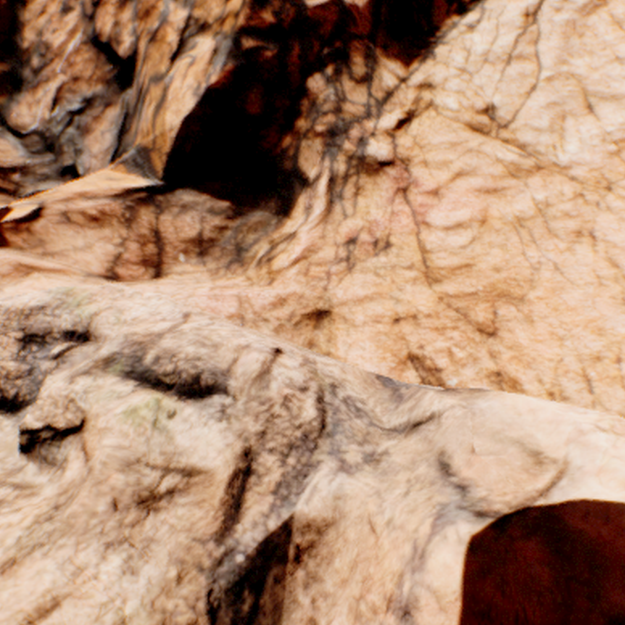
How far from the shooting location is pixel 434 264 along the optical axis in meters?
10.3

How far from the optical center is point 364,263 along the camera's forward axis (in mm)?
10638

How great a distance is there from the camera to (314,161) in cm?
1289

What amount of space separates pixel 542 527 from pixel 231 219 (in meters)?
11.7

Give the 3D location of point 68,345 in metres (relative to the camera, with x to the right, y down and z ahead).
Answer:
(-2.60, 0.42, 6.03)

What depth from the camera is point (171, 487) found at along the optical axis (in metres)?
3.70

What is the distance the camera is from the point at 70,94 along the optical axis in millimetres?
17055

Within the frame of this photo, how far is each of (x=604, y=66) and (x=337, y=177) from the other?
25.0 feet

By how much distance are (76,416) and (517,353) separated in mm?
7036

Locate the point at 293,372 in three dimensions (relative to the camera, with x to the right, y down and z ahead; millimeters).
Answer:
(-127, 502, 4115)

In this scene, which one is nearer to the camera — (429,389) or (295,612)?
(295,612)

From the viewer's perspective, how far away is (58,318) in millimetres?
6214

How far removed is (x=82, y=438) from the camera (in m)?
4.47

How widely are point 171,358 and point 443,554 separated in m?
2.95

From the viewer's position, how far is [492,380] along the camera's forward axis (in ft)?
27.9

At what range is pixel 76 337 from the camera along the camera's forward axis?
6.05m

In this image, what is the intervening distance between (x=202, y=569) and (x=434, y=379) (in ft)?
20.0

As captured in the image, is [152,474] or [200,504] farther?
[152,474]

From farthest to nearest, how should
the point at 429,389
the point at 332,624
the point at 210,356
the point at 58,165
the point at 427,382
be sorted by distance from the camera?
the point at 58,165 → the point at 427,382 → the point at 210,356 → the point at 429,389 → the point at 332,624

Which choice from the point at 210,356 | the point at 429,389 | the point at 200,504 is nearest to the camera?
the point at 200,504

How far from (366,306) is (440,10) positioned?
9830 millimetres

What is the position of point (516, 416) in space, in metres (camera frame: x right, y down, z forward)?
(1.29, 0.66, 3.06)

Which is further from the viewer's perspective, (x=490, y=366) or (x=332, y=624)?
(x=490, y=366)
